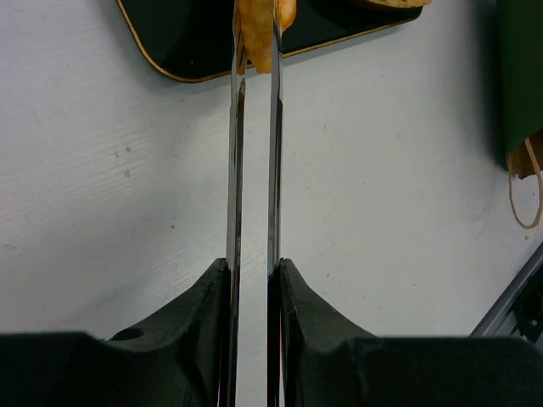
**Question:** The green paper at 521,16 sideways from the fingers: how far (centimeters)? Answer in JSON. Count left as positive.
**Answer:** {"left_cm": -28.5}

**Question:** What's the approach distance from the fingertips to the green paper at 521,16 (centimeters)? Answer in JSON.
**Answer:** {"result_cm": 32.2}

